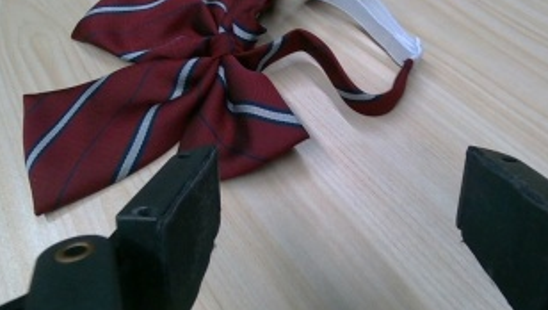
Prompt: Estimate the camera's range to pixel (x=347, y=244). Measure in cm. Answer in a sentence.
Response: The range from the camera to pixel (x=347, y=244) is 13.9 centimeters.

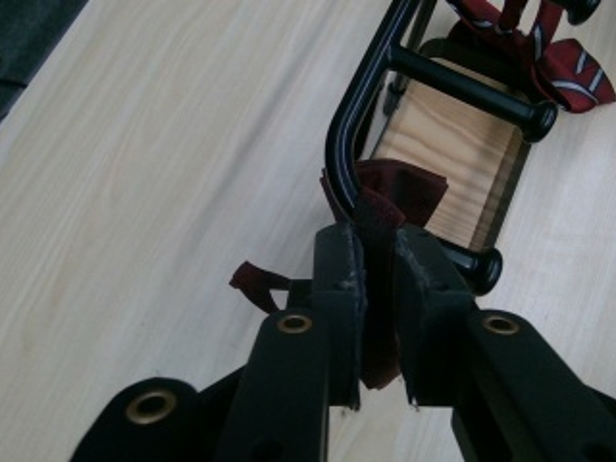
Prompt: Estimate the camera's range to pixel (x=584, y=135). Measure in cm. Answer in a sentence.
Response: The range from the camera to pixel (x=584, y=135) is 30.4 centimeters.

